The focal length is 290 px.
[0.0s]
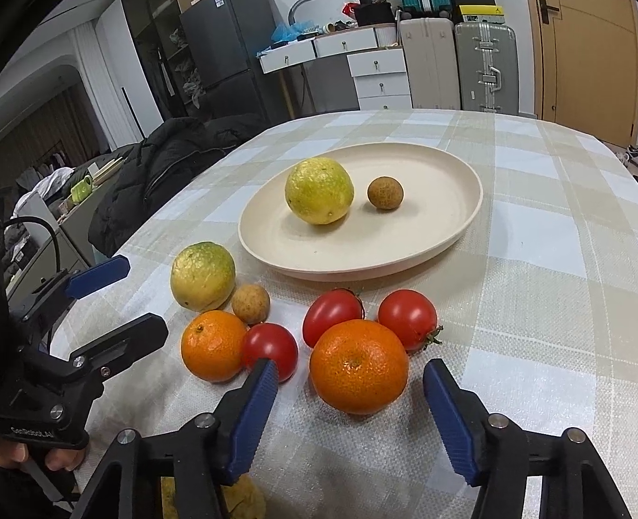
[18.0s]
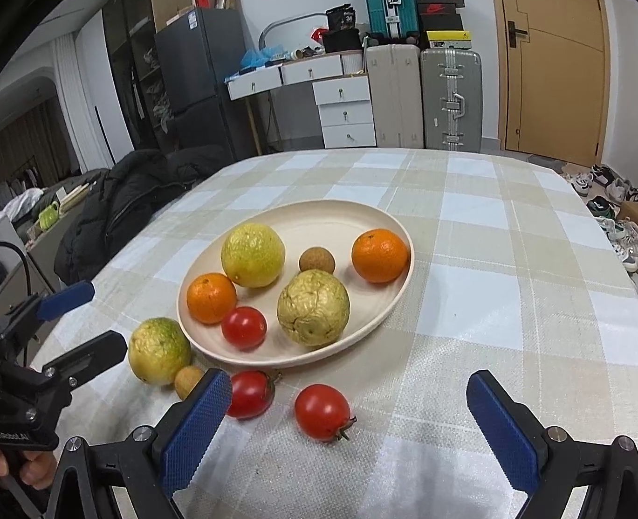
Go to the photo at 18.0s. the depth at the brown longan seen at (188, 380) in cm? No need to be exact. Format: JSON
{"estimate_cm": 16}
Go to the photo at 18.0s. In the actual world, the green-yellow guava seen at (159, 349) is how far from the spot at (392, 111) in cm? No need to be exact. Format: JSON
{"estimate_cm": 189}
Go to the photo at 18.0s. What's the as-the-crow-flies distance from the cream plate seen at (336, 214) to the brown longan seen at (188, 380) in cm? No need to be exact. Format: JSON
{"estimate_cm": 22}
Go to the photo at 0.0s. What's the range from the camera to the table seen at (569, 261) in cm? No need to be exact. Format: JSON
{"estimate_cm": 15}
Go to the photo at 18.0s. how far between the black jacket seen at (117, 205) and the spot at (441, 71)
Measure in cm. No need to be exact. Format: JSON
{"estimate_cm": 172}
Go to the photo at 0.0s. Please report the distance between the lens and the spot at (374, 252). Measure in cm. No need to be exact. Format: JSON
{"estimate_cm": 20}
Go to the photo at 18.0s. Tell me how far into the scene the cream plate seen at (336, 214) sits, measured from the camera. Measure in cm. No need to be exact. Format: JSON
{"estimate_cm": 31}
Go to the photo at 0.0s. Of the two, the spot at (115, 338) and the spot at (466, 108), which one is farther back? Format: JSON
{"estimate": "spot at (466, 108)"}
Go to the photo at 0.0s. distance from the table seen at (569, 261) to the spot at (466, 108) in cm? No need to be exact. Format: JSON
{"estimate_cm": 179}
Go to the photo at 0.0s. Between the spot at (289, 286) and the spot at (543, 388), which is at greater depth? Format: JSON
{"estimate": "spot at (289, 286)"}
